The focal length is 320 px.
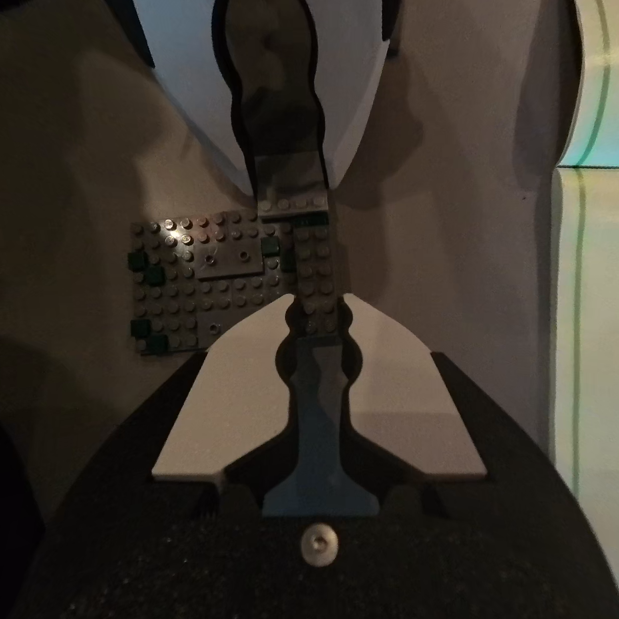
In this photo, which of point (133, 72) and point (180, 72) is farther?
point (133, 72)

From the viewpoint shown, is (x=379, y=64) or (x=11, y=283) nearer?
(x=379, y=64)

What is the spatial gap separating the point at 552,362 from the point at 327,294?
0.333 feet

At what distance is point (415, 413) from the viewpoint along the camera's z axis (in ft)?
0.243

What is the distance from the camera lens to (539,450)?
0.065 m

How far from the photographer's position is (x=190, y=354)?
15.5 cm

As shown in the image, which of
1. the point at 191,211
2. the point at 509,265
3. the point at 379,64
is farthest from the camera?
the point at 191,211

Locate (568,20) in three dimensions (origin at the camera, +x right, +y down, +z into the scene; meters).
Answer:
(0.123, -0.136, 0.153)

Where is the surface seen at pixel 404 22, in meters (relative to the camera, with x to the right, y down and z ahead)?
(0.047, -0.141, 0.162)

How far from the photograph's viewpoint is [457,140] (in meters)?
0.153

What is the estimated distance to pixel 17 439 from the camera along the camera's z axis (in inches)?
6.23

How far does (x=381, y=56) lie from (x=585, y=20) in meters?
0.102

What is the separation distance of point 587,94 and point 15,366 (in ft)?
0.932

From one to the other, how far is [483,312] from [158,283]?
5.93 inches

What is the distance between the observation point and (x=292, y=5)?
0.170 metres

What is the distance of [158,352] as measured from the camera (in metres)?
0.152

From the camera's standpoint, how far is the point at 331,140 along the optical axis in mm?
126

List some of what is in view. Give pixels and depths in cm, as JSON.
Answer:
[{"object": "long grey plate", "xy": [315, 267], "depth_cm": 14.4}]
